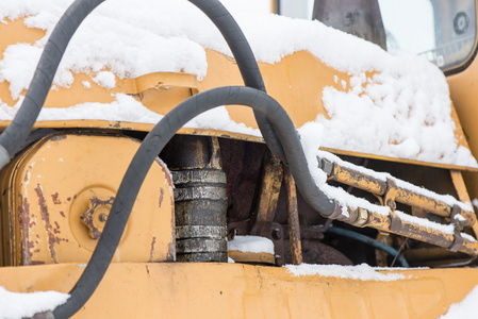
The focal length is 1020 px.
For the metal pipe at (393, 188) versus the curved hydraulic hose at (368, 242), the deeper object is the curved hydraulic hose.
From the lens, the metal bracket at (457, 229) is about 353.5 cm away.
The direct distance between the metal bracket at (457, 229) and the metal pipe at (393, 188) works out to 36.9 cm.
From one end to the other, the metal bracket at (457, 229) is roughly 15.5 cm.
